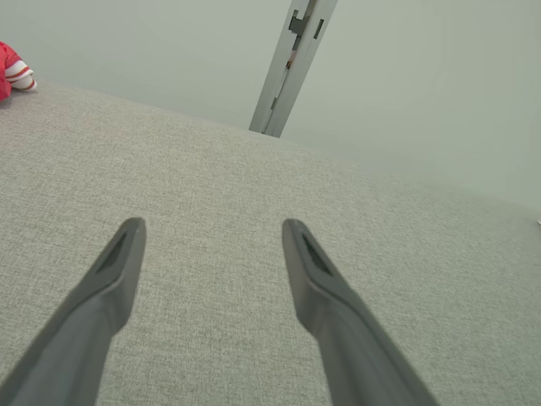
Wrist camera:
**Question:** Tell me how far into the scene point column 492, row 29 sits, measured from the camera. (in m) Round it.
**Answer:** 0.75 meters, roughly.

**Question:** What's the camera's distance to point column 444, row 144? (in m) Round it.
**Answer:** Depth: 0.89 meters.

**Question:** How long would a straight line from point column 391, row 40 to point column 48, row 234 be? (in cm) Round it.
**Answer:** Best guess: 74 centimeters.

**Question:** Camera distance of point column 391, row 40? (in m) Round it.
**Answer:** It's 0.73 meters away.

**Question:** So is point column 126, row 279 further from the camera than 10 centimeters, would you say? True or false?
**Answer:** false

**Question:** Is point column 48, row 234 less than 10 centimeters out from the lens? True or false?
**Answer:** false

